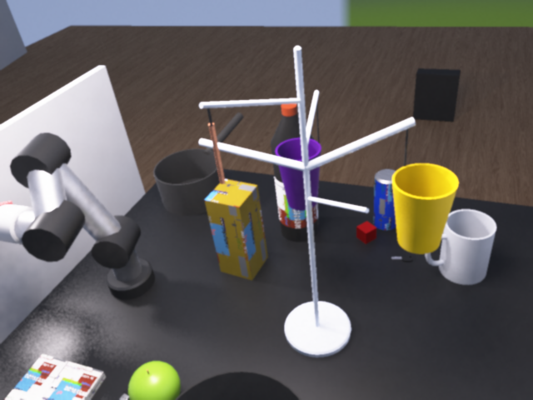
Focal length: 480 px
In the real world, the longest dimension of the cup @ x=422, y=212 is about 13 centimeters.
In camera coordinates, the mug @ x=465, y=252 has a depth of 87 centimeters.
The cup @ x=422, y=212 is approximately 7 centimeters in width.
